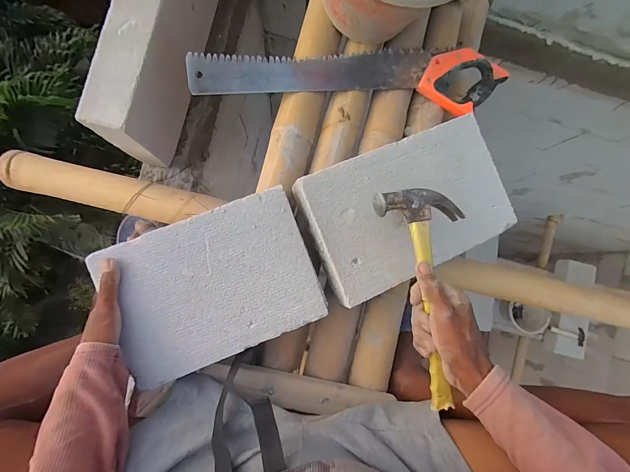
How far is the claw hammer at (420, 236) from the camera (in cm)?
39.2
